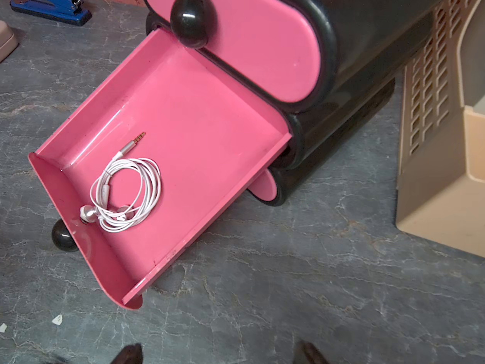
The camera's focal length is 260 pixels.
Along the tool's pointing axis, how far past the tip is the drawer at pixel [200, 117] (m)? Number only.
0.197
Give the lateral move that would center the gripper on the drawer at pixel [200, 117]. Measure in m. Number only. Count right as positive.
-0.015
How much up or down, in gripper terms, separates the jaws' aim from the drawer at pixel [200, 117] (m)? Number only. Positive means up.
0.052
